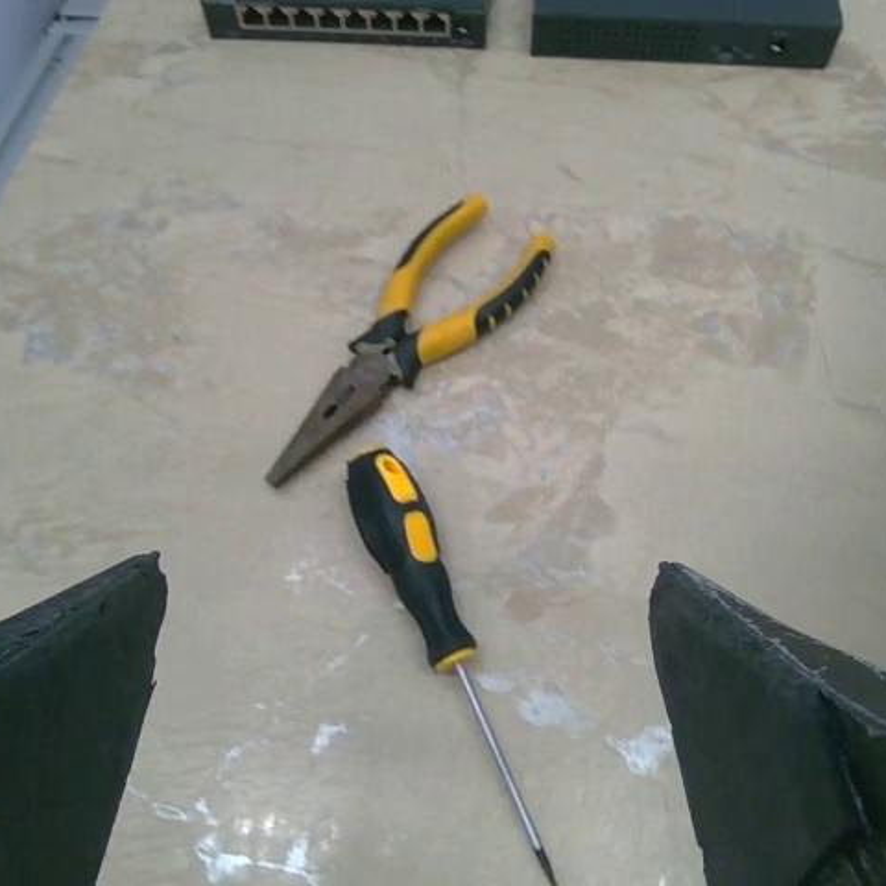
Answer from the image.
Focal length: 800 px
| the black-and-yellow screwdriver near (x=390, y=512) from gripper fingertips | 5 inches |
